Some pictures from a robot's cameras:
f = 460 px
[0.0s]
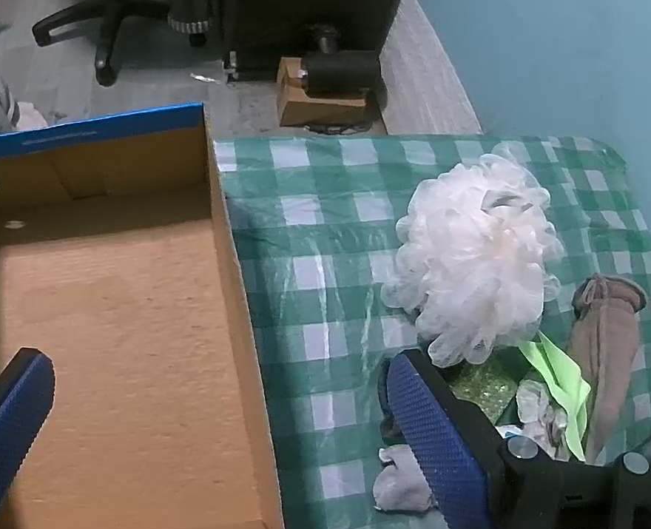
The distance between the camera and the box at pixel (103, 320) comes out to 12.9 in.
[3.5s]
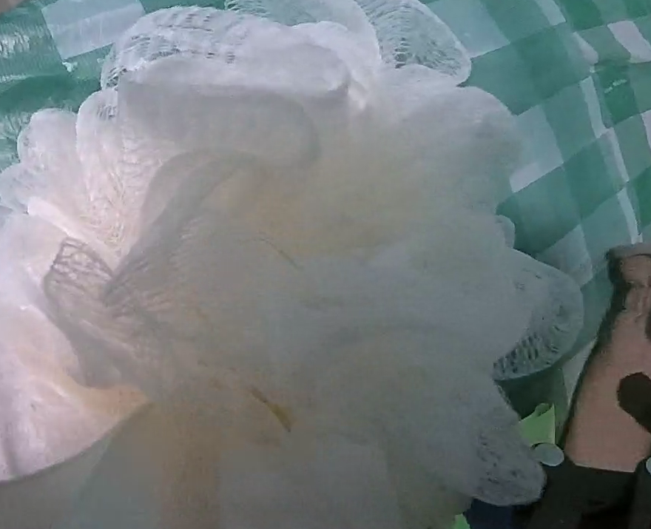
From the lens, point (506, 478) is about 3.1 in away.
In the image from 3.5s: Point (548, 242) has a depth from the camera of 7.6 in.
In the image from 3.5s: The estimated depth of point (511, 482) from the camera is 3.0 in.
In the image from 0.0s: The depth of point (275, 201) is 16.0 in.
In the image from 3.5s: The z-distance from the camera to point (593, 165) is 7.8 in.
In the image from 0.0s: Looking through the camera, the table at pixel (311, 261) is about 15.6 in away.
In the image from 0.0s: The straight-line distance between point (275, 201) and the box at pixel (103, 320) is 7.2 in.
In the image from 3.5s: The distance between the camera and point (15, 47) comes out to 4.9 in.
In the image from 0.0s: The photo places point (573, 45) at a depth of 23.1 in.
